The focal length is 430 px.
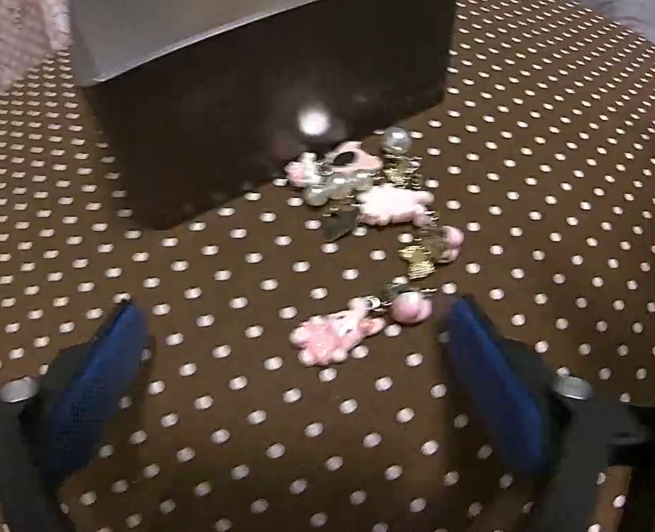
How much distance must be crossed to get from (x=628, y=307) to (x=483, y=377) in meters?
0.079

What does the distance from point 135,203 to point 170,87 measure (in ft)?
0.158

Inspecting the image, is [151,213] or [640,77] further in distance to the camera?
[640,77]

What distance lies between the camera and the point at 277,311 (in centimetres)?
13.3

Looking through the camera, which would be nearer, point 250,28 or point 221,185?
point 250,28

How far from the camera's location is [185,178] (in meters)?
0.137

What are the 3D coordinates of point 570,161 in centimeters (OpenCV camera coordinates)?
(10.6, -4.0, 16.1)

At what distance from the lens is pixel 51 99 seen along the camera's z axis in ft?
0.640

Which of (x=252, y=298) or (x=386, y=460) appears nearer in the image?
(x=386, y=460)

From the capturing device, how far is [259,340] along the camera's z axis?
12.8 centimetres

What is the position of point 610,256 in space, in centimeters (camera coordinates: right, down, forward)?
(10.6, 0.1, 13.7)

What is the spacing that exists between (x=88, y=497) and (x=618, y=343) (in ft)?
0.560

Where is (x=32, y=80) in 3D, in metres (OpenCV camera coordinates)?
(-0.188, -0.110, 0.208)

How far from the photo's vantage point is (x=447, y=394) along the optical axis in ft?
0.386

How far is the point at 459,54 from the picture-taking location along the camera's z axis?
0.658 feet

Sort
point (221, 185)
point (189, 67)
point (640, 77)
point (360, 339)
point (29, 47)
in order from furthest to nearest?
point (29, 47)
point (640, 77)
point (221, 185)
point (360, 339)
point (189, 67)

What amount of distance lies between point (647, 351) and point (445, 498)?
0.084 m

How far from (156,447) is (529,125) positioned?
0.191 meters

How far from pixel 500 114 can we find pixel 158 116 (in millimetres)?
146

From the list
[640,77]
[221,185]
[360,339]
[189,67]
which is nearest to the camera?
[189,67]

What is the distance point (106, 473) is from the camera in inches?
4.13

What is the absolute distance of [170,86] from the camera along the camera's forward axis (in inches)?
4.22

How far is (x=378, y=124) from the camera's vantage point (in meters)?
0.169
